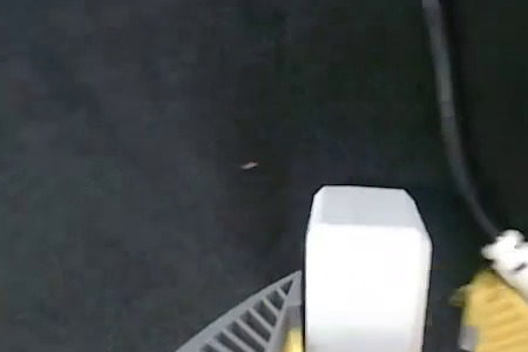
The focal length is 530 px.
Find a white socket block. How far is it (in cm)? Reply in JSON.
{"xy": [366, 239], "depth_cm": 9.1}
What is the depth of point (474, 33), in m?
0.10
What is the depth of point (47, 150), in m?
0.11
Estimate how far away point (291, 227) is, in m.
0.11
